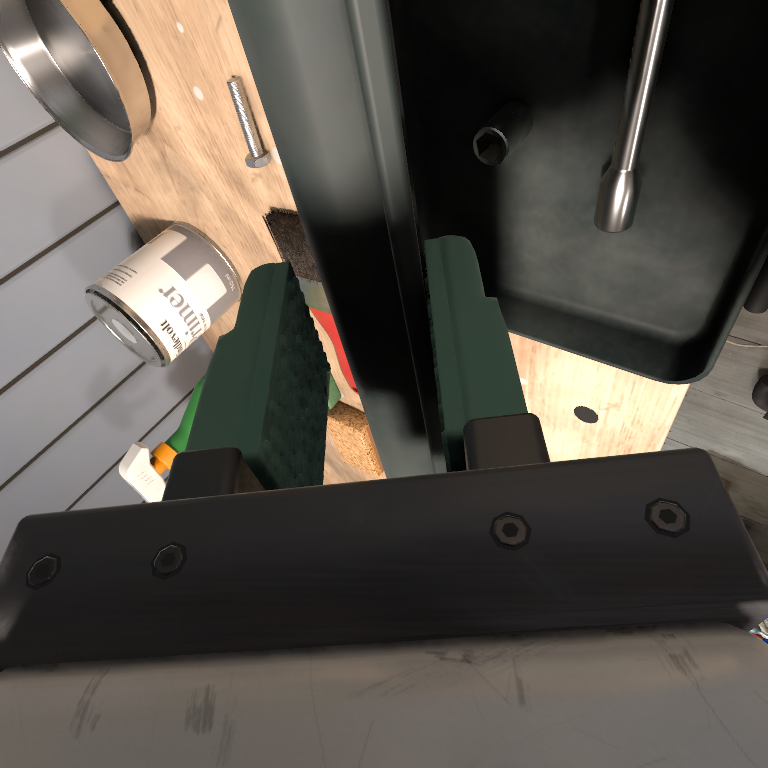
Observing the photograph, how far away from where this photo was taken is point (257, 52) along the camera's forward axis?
81 mm

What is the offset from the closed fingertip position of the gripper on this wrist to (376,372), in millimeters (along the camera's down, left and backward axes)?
(15, -1, -5)

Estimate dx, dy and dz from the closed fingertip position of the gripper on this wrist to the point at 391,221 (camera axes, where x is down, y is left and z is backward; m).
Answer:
(-0.011, -0.004, 0.037)

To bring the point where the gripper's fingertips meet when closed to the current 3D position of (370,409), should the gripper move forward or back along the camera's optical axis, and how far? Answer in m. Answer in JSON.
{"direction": "forward", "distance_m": 0.021}

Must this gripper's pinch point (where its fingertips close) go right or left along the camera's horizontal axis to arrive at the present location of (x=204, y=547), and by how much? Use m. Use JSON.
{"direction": "left", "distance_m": 0.020}

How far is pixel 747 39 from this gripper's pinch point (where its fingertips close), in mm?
179

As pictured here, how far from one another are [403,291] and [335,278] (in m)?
0.017

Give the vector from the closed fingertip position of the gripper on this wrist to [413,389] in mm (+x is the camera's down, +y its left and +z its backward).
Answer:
(20, -11, -10)

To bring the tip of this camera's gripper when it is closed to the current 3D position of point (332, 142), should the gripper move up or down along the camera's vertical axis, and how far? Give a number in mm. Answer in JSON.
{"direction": "up", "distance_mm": 23}

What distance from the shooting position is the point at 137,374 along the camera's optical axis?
2.367 ft

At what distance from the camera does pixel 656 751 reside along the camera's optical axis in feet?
0.151

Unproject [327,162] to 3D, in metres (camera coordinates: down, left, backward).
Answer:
(-0.039, 0.010, -0.091)

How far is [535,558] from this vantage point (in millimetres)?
59

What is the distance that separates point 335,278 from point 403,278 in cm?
1.8

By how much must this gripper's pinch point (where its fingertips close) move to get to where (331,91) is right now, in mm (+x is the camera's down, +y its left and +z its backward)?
(-28, 5, 48)

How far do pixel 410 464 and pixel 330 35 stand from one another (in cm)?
12.3

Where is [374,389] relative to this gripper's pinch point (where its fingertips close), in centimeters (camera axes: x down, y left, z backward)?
(2.0, -0.1, -1.2)

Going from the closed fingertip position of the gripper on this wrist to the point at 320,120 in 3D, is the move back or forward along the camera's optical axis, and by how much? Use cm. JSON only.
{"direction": "back", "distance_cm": 4.4}

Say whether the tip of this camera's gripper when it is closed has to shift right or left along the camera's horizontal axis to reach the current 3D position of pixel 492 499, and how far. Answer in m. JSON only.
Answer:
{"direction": "right", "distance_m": 0.017}

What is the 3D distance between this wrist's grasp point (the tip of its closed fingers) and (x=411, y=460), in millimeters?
58
